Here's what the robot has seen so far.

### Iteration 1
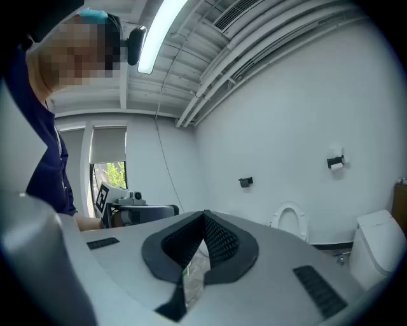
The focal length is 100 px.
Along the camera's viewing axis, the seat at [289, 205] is sixty-eight centimetres out.
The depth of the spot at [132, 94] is one hundred twenty-seven centimetres.
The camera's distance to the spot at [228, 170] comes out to one hundred sixty-one centimetres.

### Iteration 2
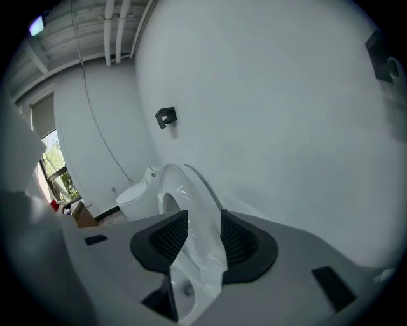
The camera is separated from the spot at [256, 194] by forty centimetres.
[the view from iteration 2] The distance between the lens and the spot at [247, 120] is thirty-one centimetres.
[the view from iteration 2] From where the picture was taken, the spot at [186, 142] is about sixty-eight centimetres away.
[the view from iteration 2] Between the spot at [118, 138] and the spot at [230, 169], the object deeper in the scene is the spot at [118, 138].
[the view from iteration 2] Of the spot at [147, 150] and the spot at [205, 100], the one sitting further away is the spot at [147, 150].
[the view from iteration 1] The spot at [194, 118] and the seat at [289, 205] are two hundred forty centimetres apart.
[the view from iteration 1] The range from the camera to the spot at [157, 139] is one hundred seventy-nine centimetres.
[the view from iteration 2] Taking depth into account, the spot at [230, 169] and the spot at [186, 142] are thirty-eight centimetres apart.
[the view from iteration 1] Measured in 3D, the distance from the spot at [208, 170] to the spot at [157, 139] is one hundred twenty-five centimetres.
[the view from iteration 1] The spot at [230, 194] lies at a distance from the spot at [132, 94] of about two hundred fifty-two centimetres.
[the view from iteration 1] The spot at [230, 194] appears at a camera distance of one hundred fifty-nine centimetres.
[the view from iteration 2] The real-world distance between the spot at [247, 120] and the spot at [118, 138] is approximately one hundred seventy-three centimetres.
